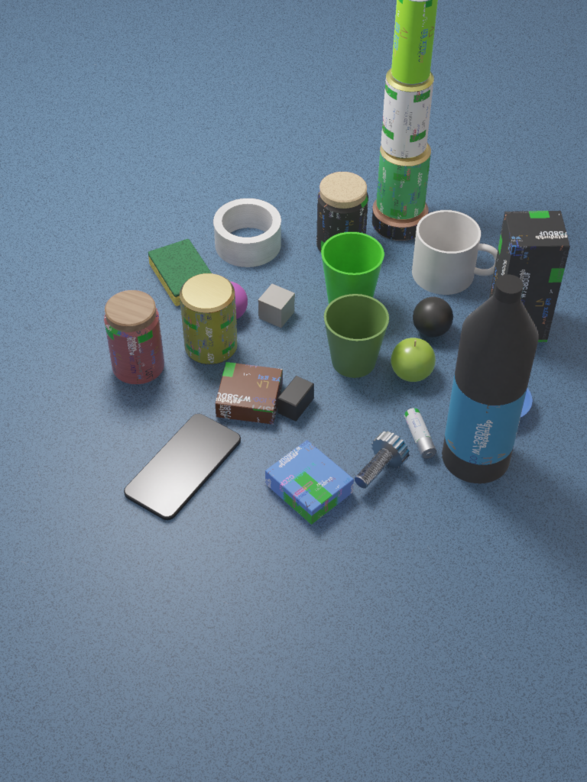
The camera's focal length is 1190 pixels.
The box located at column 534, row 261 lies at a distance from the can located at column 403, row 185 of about 27 cm.
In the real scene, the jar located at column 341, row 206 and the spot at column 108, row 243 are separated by 37 cm, point to point.
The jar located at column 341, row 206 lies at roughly 170 cm from the camera.
